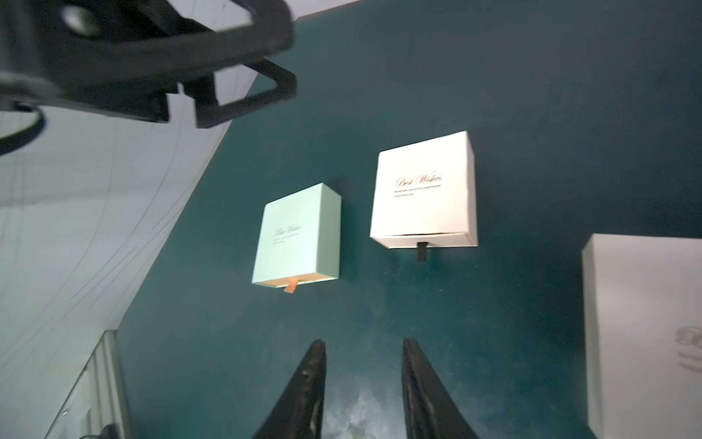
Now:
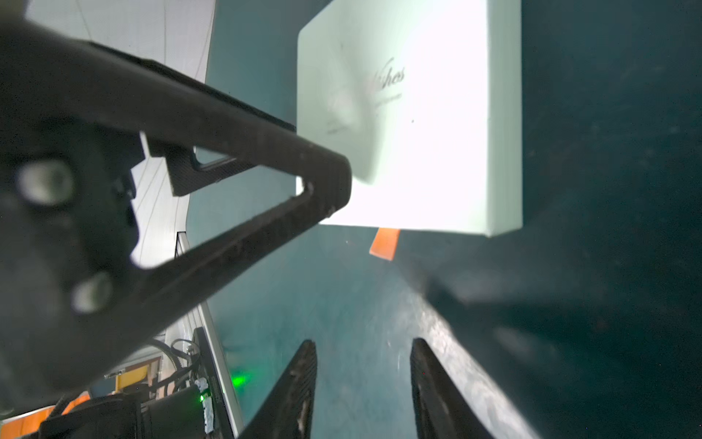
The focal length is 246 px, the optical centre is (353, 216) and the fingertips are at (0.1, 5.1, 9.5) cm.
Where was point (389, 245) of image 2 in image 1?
[293, 285]
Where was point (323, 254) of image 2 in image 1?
[251, 311]
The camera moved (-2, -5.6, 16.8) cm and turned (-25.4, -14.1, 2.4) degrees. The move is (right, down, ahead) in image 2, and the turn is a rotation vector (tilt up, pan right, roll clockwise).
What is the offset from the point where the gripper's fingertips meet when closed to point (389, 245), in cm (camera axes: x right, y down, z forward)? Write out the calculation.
In image 1: (293, 285)
Lens distortion: small, but non-square pixels can throw off triangulation
Estimated depth ~ 13.1 cm
Right of the camera = (x - centre x) * depth / focal length = (389 - 353) * 13.1 / 246 = 1.9 cm
Down from the camera = (y - centre y) * depth / focal length = (245 - 216) * 13.1 / 246 = 1.5 cm
Offset = (right, down, depth) - fingertips = (1.9, 1.5, 13.1) - (0.1, 5.1, 9.5) = (1.8, -3.6, 3.6) cm
Between the fingers? no
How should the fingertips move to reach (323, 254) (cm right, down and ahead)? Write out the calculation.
In image 1: (251, 311)
Lens distortion: small, but non-square pixels can throw off triangulation
Estimated depth ~ 17.0 cm
Right of the camera = (x - centre x) * depth / focal length = (323 - 353) * 17.0 / 246 = -2.1 cm
Down from the camera = (y - centre y) * depth / focal length = (254 - 216) * 17.0 / 246 = 2.6 cm
Offset = (right, down, depth) - fingertips = (-2.1, 2.6, 17.0) - (0.1, 5.1, 9.5) = (-2.2, -2.5, 7.5) cm
Between the fingers? no
